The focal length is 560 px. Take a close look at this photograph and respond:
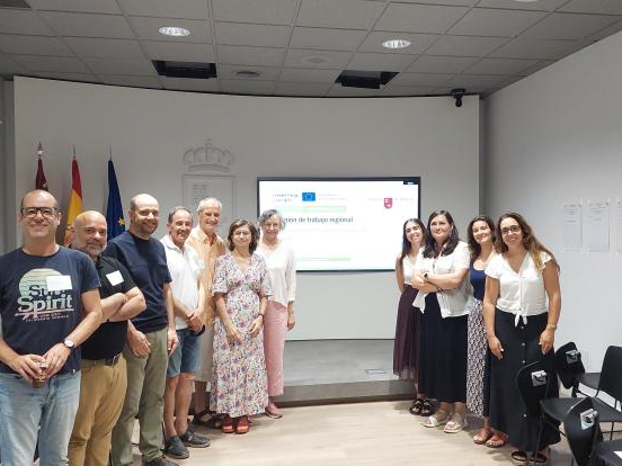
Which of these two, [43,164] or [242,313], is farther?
[43,164]

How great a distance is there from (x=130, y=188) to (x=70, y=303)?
371cm

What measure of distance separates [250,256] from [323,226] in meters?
2.34

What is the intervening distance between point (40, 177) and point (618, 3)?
16.3 ft

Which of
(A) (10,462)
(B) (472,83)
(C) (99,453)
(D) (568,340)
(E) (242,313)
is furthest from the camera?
(B) (472,83)

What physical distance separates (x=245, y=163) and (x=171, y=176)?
2.53ft

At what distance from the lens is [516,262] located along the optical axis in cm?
335

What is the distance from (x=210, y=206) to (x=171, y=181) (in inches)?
92.4

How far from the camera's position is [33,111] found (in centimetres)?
557

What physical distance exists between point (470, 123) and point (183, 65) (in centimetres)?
311

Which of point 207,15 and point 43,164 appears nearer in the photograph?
point 207,15

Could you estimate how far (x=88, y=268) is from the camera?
2.44 metres

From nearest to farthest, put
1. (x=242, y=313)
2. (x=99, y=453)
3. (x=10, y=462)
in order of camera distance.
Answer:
1. (x=10, y=462)
2. (x=99, y=453)
3. (x=242, y=313)

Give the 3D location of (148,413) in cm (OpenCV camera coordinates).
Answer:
(-91, 102, 323)

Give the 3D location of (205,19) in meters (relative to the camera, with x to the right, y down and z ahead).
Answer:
(-0.74, -1.50, 4.02)

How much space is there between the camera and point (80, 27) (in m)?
4.21

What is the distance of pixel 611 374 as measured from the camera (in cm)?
311

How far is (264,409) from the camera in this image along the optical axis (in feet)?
13.1

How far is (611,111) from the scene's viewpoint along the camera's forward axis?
422cm

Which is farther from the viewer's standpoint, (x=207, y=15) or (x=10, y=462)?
(x=207, y=15)

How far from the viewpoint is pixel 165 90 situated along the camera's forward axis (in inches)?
236

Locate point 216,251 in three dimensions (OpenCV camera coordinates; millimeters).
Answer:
(-647, 128, 3942)

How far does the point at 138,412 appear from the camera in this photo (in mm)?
3164
